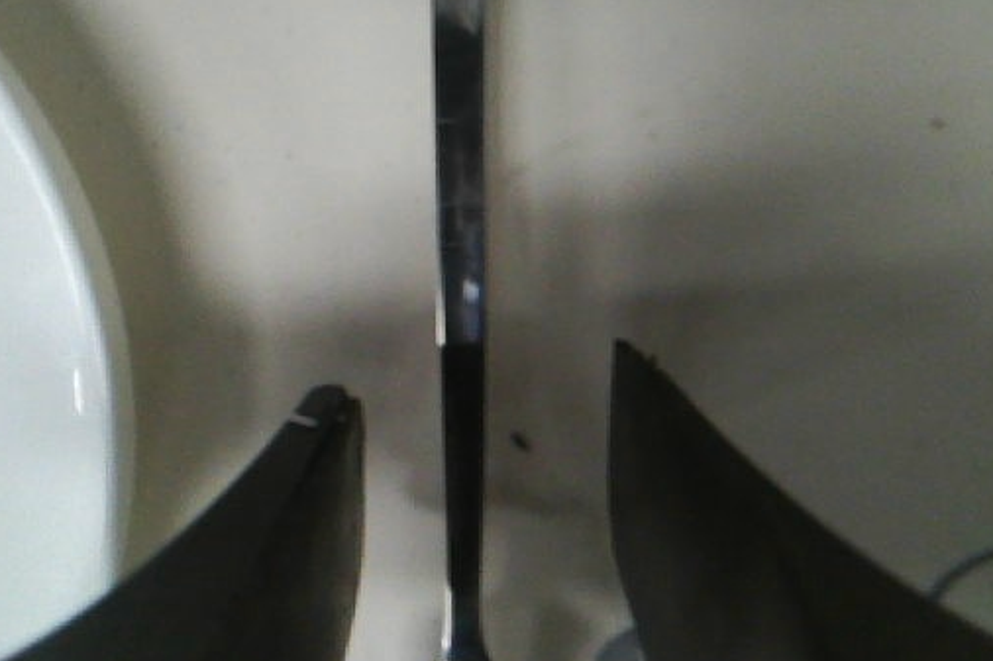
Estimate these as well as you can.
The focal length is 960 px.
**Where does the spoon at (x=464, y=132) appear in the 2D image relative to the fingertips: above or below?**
above

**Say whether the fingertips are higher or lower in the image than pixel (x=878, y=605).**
higher

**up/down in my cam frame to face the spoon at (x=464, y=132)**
up

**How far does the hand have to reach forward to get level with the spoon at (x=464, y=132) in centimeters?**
2.8 cm

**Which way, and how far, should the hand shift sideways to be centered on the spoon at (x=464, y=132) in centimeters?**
0.4 cm to the left

